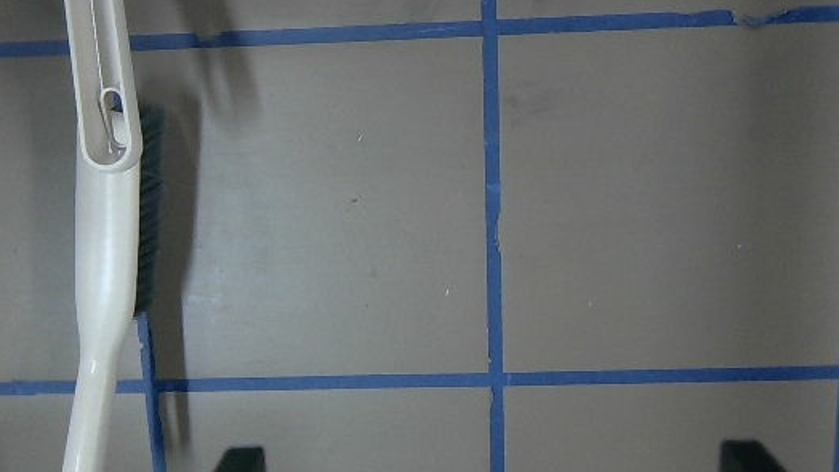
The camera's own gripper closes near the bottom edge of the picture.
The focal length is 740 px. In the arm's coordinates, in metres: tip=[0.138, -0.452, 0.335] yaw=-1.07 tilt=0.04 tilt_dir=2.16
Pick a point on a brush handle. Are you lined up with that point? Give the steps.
Brush handle: pixel (106, 194)
Where the gripper would land: (476, 227)
Error right in the image ~ -0.220 m
Error up in the image ~ 0.033 m
Image right, in the arm's axes = (cos(yaw), sin(yaw)) = (cos(-1.07), sin(-1.07)) = (0.480, -0.877)
Image up, in the arm's axes = (-sin(yaw), cos(yaw)) = (0.877, 0.480)
Move = error right * image right + error up * image up = -0.220 * (0.480, -0.877) + 0.033 * (0.877, 0.480) = (-0.077, 0.209) m
New position = tip + move = (0.138, -0.452) + (-0.077, 0.209) = (0.061, -0.243) m
Distance to move = sqrt((-0.077)**2 + 0.209**2) = 0.223 m
Lined up (within 0.02 m)? 0.223 >= 0.02, so no
